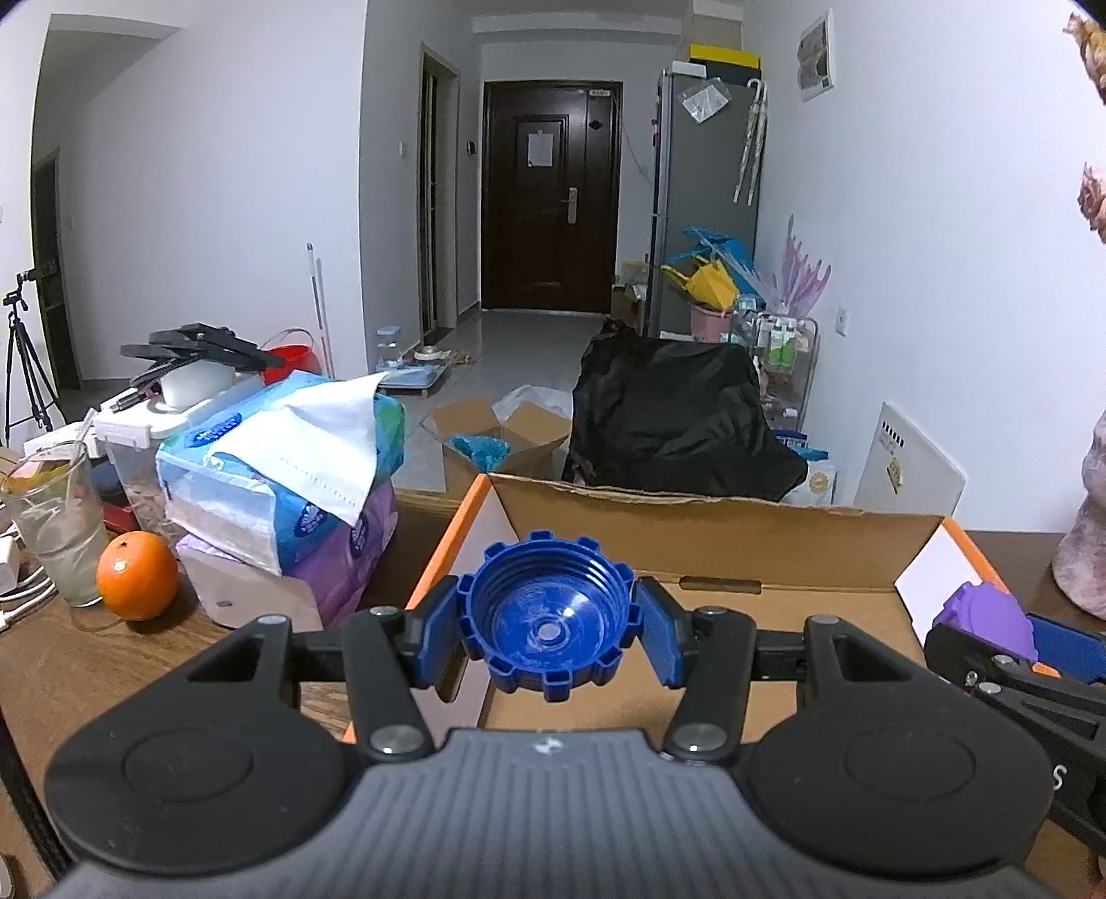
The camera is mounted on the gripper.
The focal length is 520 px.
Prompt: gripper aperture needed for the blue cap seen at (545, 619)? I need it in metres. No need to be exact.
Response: 0.05 metres, roughly.

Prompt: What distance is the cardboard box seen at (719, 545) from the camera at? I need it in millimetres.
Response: I'd say 318 millimetres.

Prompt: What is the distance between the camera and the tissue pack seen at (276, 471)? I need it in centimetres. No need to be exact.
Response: About 23 centimetres from the camera.

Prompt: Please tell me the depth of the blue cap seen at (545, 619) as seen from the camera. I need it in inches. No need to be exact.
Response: The blue cap seen at (545, 619) sits about 6 inches away.

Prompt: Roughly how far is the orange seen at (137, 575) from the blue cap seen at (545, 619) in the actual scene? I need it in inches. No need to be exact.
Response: 11 inches or so.

